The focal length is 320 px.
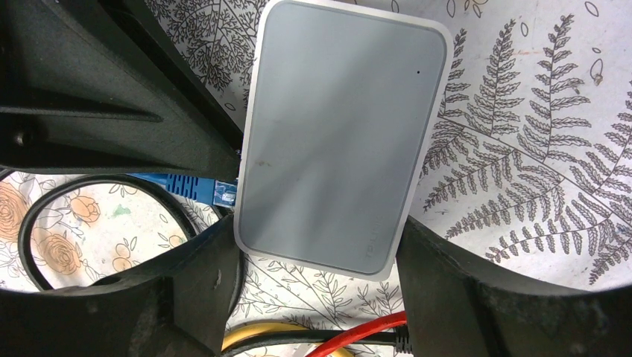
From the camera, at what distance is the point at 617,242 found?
138 mm

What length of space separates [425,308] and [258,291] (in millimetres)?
101

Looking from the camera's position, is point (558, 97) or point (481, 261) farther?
point (558, 97)

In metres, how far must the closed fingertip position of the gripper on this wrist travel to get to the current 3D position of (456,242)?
0.066

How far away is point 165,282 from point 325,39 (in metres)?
0.090

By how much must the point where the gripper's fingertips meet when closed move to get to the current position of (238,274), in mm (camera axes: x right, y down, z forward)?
(-43, 32, 25)

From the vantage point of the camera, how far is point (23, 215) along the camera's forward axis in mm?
191

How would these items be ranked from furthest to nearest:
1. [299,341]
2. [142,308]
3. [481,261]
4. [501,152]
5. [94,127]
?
[299,341], [501,152], [94,127], [481,261], [142,308]

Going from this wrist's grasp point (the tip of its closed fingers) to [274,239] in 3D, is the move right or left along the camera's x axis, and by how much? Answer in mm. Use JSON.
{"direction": "left", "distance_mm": 18}

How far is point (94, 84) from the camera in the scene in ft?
0.340

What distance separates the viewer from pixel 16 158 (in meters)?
0.110

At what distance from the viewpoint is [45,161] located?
4.47 inches

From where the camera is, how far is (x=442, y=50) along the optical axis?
0.360ft

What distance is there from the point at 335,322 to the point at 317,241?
0.065 meters

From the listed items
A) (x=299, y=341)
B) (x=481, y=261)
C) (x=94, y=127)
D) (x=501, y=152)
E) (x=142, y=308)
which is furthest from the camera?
(x=299, y=341)

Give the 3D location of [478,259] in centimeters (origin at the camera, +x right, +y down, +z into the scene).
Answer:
(4.5, 2.2, 9.1)

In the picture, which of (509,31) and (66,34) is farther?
(509,31)

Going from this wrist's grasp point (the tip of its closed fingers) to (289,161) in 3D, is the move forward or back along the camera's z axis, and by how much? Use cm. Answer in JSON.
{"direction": "back", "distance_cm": 2.4}

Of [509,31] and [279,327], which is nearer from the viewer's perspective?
[509,31]

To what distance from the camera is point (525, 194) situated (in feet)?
0.457

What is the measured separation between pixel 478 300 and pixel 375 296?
10.1 cm

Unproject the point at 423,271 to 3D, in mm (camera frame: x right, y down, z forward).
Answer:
(34, 30, 106)

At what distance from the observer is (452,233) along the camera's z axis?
149 millimetres

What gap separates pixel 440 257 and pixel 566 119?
0.290ft

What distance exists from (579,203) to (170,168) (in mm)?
170

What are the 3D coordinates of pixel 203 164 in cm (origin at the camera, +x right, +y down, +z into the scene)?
(-4.5, -0.7, 12.6)

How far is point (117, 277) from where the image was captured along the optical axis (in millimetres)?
79
